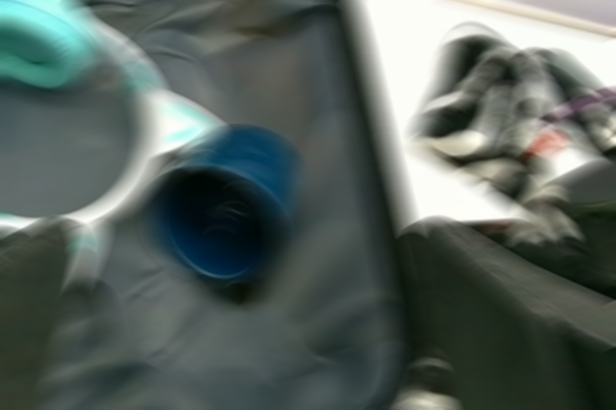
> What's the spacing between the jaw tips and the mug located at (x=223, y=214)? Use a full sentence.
The distance separating the mug located at (x=223, y=214) from the fingertips is 329mm.
